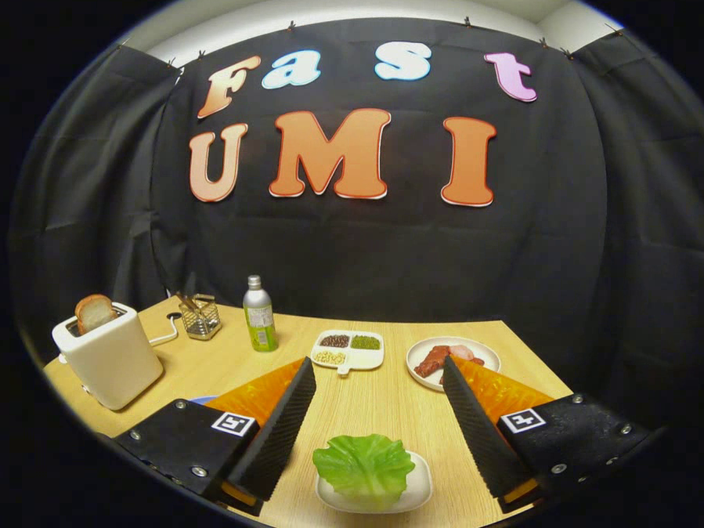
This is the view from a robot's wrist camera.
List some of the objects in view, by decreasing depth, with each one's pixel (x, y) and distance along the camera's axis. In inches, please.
- white divided plate: [418, 352], 19.9 in
- metal wire basket: [203, 325], 19.1 in
- white divided plate: [355, 359], 18.9 in
- green silver bottle: [257, 303], 18.2 in
- red meat: [433, 362], 17.8 in

